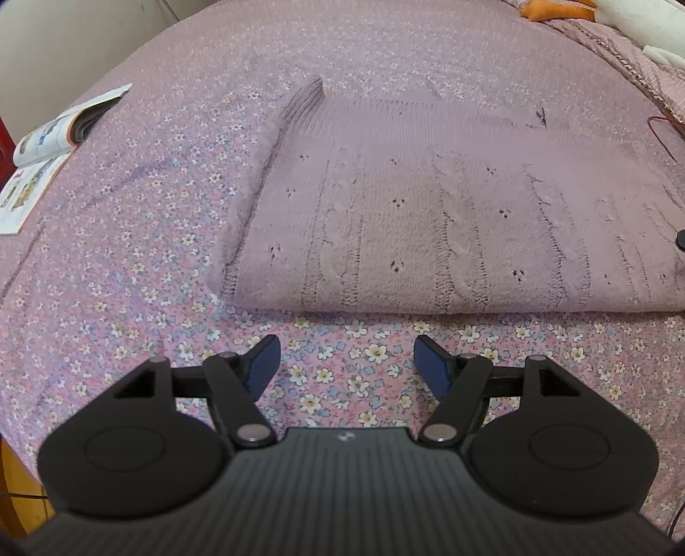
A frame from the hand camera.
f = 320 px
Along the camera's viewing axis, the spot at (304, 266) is 7.1 inches out.
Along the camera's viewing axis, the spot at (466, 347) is 6.7 inches out.
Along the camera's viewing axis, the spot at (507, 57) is 16.1 inches out.
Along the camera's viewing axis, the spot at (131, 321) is 7.3 inches out.
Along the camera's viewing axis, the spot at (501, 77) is 14.2 inches out.
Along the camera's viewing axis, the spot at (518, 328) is 6.8 inches out.
